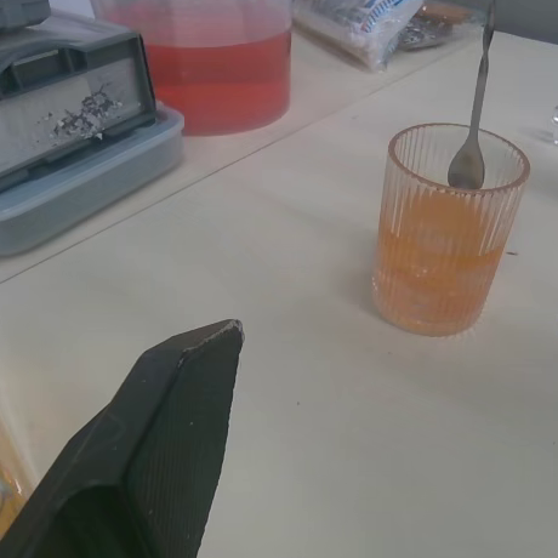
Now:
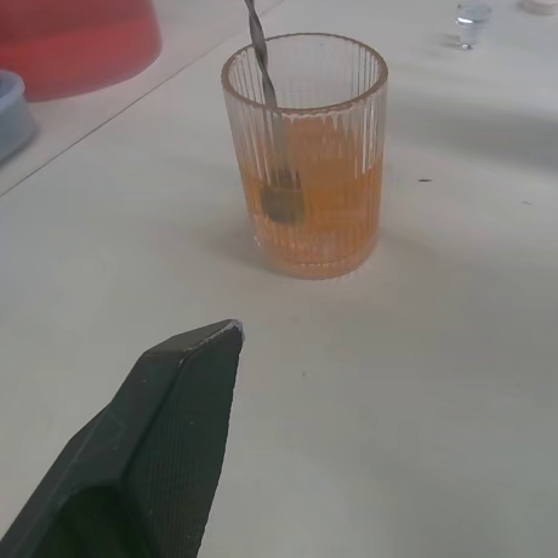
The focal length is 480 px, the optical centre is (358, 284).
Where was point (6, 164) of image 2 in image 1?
[153, 184]
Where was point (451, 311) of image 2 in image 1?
[537, 381]
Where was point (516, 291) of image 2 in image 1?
out of view
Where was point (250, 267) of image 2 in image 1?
[358, 310]
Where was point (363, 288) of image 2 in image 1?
[458, 346]
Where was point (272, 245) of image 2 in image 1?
[386, 294]
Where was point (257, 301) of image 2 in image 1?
[363, 341]
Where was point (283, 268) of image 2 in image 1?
[389, 316]
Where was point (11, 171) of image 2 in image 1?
[157, 191]
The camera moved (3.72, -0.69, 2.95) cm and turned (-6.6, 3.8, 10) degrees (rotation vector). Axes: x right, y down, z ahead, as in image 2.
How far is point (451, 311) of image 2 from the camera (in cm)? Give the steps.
Match in image 1: (537, 381)
Lens distortion: small
With the camera's turn undone = (537, 381) rotated by (6.6, -3.8, -10) degrees = (508, 295)
Shift in x = 508 - 451 = 57 px
Pixels from centre = 508 - 358 = 150 px
Depth = (focal length · move right - pixels from centre · move ahead) / shift = (480 · 3.72 - 150 · 2.95) / 57 = (1785.6 - 442.5) / 57 = 1343.1 / 57 = 23.6 cm
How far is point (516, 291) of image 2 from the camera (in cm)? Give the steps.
Match in image 1: out of view, so can't triangulate
Estimated depth ≈ 23.6 cm
